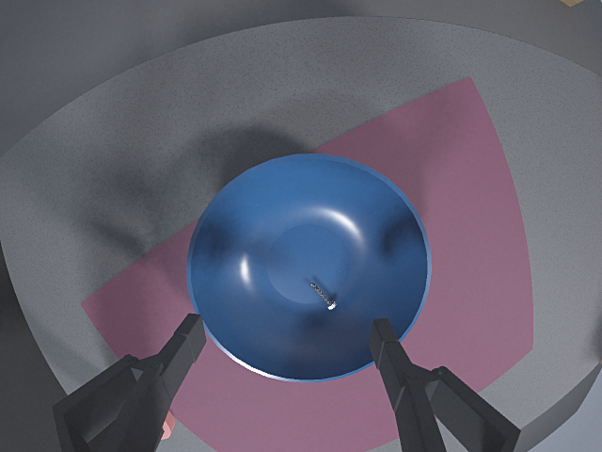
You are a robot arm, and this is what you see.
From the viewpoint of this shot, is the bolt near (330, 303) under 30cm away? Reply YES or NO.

YES.

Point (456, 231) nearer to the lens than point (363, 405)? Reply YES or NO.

YES.

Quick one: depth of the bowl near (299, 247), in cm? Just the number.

18.6

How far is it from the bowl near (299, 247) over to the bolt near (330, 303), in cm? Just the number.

5.0

